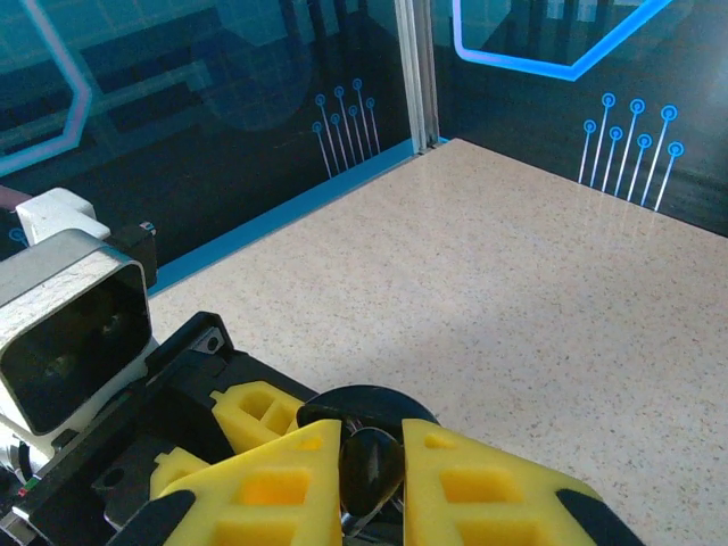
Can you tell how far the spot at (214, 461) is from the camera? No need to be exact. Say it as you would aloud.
seventeen centimetres
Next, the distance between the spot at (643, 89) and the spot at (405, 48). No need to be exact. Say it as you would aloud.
thirty-nine centimetres
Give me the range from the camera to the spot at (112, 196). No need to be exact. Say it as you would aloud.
sixty-one centimetres
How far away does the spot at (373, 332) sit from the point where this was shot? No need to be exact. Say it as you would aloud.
fifty centimetres
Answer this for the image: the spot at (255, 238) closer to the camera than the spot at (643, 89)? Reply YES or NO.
NO
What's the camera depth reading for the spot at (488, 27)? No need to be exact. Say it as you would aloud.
sixty-five centimetres
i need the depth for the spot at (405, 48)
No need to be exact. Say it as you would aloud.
seventy-five centimetres
